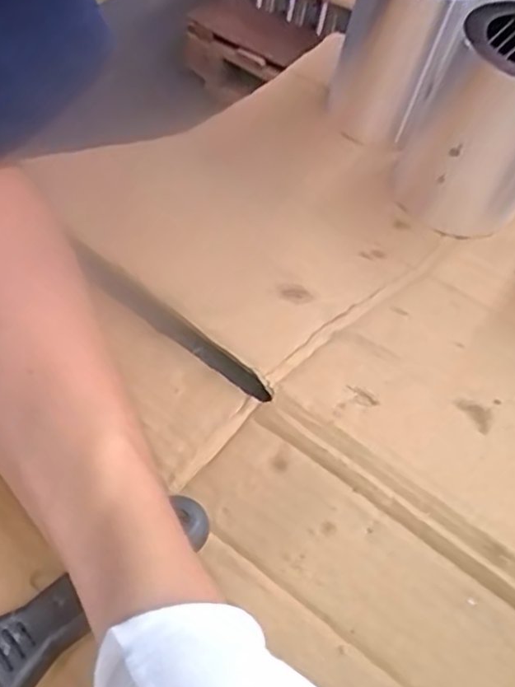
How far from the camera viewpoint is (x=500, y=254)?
1.619 feet

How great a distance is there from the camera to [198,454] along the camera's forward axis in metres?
0.279

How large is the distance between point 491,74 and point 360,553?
34.1 centimetres

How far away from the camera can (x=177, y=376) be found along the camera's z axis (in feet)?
0.983

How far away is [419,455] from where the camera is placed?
0.945ft

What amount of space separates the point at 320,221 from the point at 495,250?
0.129m

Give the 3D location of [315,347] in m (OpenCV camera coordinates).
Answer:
(0.027, 0.004, 0.328)

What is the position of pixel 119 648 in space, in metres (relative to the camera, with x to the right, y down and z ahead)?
(-0.037, 0.082, 0.159)

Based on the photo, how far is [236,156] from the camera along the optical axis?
1.665 feet

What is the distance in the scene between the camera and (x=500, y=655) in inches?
9.68

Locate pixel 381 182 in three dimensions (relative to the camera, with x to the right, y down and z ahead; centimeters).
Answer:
(8.7, -11.4, 51.6)

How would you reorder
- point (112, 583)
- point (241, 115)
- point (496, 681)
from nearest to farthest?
point (112, 583), point (496, 681), point (241, 115)

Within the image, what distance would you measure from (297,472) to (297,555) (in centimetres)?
3.7

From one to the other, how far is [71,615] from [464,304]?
0.316 meters

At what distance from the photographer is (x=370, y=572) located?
10.11 inches

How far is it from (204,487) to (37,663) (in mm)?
100

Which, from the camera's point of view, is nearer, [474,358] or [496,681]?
[496,681]

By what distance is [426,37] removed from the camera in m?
0.492

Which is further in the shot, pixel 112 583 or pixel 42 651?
pixel 42 651

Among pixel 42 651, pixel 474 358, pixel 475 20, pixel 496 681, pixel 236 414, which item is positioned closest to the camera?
pixel 42 651

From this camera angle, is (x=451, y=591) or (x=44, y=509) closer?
(x=44, y=509)

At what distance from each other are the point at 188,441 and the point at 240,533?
4.8 centimetres

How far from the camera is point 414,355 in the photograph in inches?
13.74
